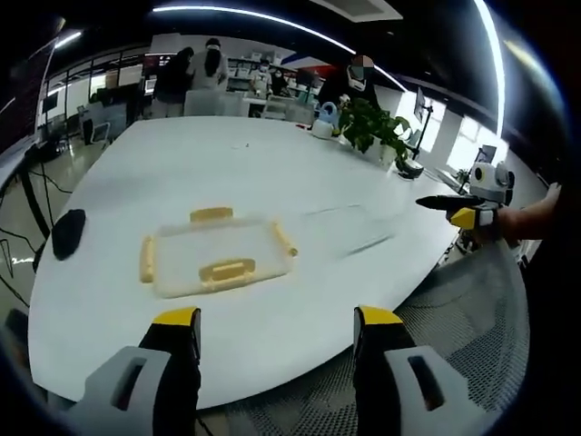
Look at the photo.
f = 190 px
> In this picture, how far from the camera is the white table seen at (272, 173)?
46.0 centimetres
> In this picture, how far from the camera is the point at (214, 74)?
181.2 centimetres
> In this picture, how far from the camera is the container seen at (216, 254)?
23.1 centimetres
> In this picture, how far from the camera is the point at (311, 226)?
32.3 centimetres
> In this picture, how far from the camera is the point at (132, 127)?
64.0 centimetres
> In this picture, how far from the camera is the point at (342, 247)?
29.7 centimetres
